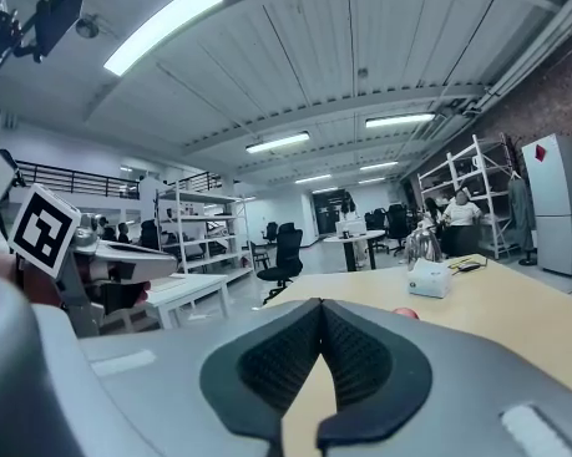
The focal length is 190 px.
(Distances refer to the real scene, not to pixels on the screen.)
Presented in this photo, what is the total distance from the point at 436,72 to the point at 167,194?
181.20 inches

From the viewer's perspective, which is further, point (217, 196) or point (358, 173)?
point (358, 173)

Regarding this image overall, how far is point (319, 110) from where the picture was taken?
250.5cm

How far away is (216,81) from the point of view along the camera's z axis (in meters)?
1.911

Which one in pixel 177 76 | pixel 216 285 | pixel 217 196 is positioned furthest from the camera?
pixel 217 196

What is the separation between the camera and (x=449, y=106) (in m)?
2.219

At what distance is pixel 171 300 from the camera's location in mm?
1000

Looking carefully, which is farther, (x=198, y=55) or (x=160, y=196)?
(x=160, y=196)

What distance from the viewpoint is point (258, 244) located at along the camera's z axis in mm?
5566

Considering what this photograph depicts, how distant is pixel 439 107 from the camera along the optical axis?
2.334 metres

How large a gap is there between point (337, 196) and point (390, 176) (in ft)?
5.417

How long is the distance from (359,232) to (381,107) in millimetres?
2217

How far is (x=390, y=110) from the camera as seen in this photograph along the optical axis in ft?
8.625

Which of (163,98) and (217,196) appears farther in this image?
(217,196)

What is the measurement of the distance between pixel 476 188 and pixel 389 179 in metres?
2.566

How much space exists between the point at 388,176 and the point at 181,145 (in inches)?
200.76

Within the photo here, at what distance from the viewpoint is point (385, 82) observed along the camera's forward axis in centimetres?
194.8

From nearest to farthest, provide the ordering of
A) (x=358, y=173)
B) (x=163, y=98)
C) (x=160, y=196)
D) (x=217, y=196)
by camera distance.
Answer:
1. (x=163, y=98)
2. (x=160, y=196)
3. (x=217, y=196)
4. (x=358, y=173)

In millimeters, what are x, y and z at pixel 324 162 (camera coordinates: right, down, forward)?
(1012, -1786, 4811)

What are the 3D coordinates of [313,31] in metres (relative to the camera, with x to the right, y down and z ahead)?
(0.171, -1.896, 1.259)

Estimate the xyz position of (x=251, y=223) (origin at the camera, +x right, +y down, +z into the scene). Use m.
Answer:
(-1.030, -0.140, 5.628)

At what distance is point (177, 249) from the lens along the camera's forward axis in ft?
11.238

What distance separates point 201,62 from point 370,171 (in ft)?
14.949
